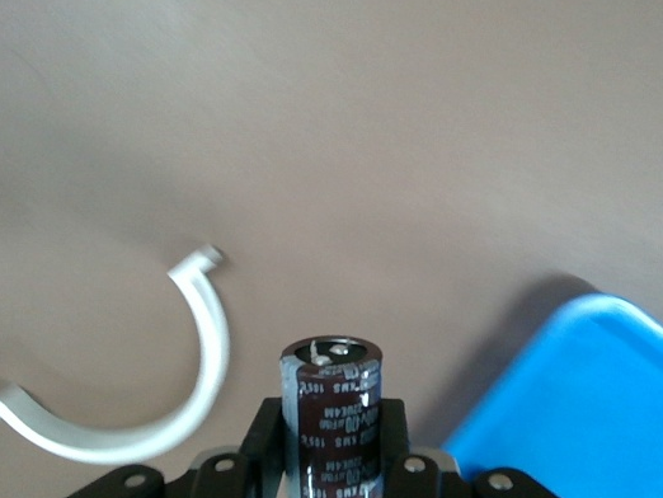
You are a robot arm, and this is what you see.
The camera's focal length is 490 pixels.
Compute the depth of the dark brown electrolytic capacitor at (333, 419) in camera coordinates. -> 13 centimeters
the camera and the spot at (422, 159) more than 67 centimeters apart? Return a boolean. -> False
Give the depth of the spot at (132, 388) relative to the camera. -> 36 centimeters
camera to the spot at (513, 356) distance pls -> 34 centimeters
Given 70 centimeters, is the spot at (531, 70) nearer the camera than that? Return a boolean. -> True
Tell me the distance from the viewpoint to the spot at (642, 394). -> 34 centimeters
